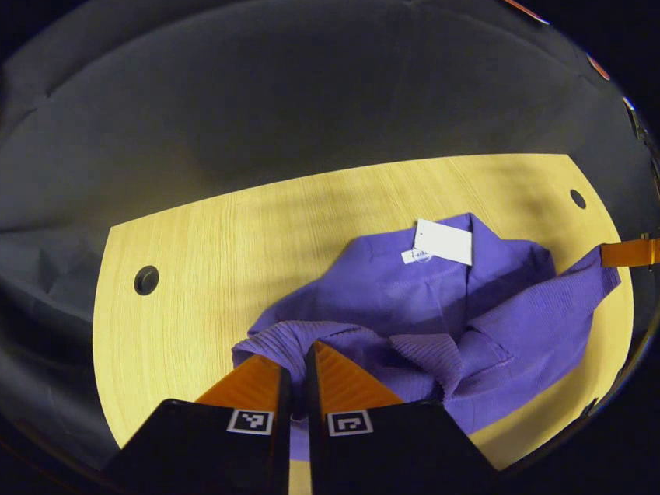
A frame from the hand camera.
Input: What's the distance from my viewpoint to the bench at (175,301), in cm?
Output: I'd estimate 31.3 centimetres.
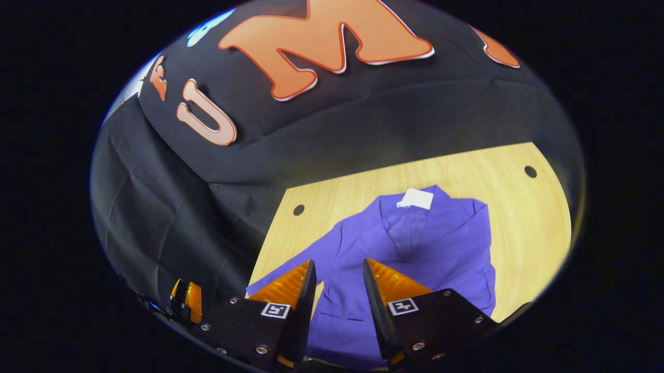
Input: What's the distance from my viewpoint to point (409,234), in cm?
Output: I'd estimate 35.9 centimetres.
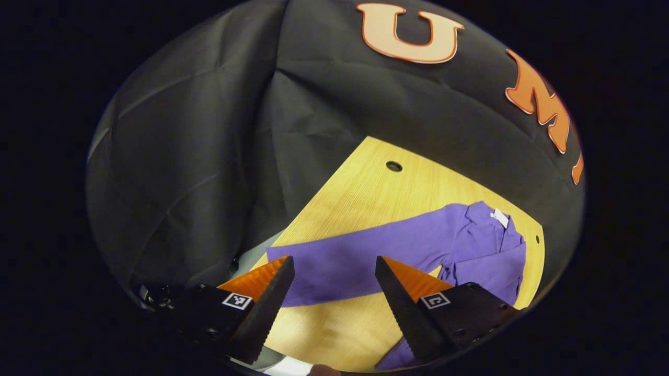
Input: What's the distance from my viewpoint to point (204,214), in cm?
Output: I'd estimate 52.5 centimetres.
